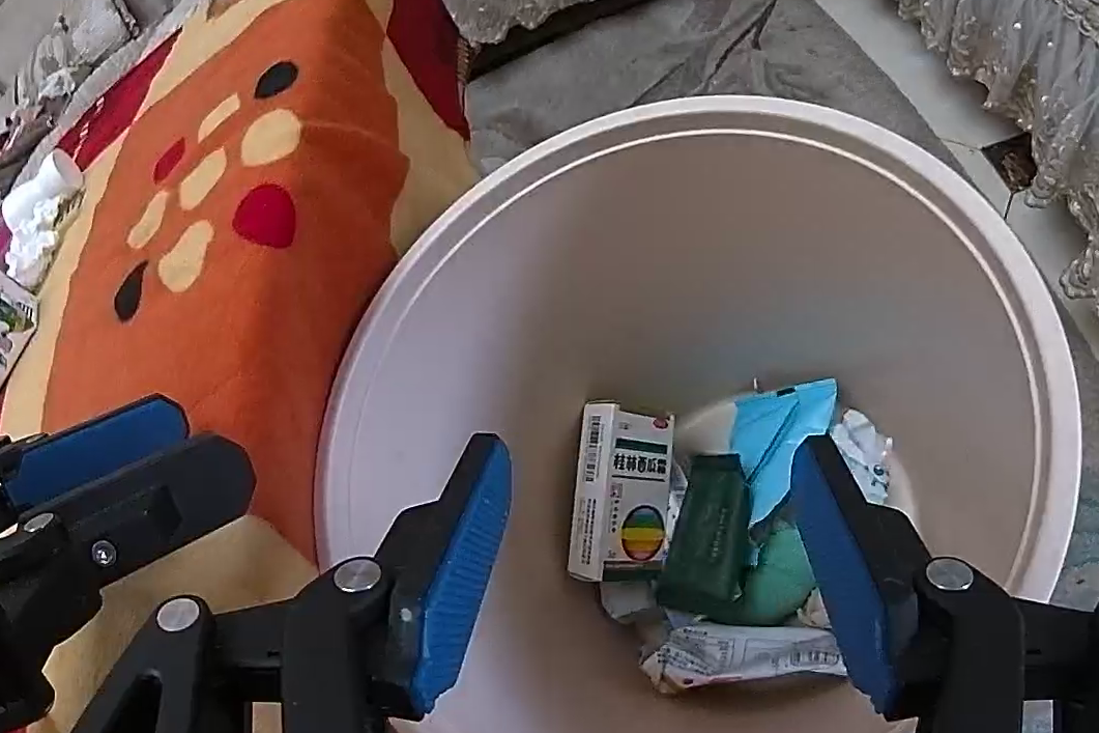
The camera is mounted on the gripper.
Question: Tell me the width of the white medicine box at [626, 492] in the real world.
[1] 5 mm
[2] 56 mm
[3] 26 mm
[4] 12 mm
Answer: [2]

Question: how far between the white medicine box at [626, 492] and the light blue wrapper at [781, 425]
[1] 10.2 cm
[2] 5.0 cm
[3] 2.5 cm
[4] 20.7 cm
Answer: [1]

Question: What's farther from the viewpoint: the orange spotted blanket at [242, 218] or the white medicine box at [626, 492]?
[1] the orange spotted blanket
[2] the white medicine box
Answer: [2]

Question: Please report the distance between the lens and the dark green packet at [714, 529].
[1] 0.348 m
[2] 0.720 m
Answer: [1]

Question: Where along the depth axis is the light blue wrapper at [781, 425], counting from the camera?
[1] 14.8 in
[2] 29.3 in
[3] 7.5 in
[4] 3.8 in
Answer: [1]

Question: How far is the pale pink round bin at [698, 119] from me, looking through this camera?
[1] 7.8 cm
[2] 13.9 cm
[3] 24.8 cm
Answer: [3]

